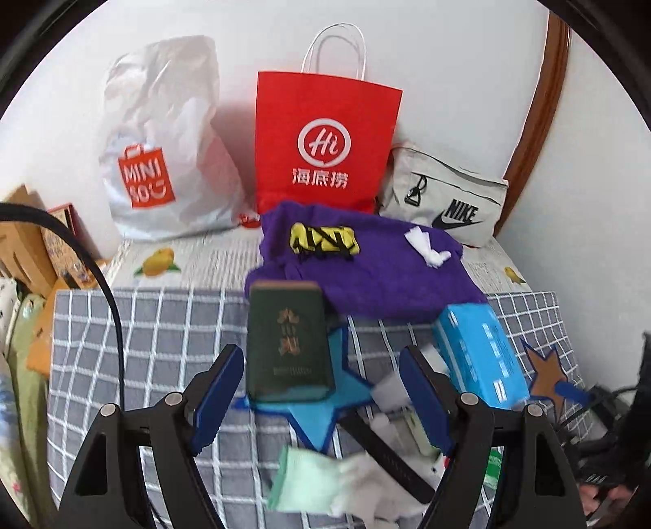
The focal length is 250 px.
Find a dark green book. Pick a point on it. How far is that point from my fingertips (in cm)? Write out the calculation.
Where the fingertips would meet: pixel (320, 348), depth ≈ 13.1 cm
Dark green book: pixel (288, 351), depth ≈ 22.0 cm
Forward = object depth - fingertip depth = 22.0 - 13.1 = 8.9 cm
Right of the fingertips ≈ -2.9 cm
Down from the fingertips ≈ 2.8 cm
Straight-line distance = sqrt(forward^2 + right^2 + down^2) = sqrt(8.9^2 + (-2.9)^2 + 2.8^2) = 9.8 cm
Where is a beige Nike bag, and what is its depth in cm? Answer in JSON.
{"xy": [432, 190], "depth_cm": 43.3}
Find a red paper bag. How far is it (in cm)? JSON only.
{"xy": [324, 131], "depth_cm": 34.5}
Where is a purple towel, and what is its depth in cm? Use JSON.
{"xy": [387, 281], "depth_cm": 37.9}
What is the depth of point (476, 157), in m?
0.53
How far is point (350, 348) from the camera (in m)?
0.30
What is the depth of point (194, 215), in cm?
34.9
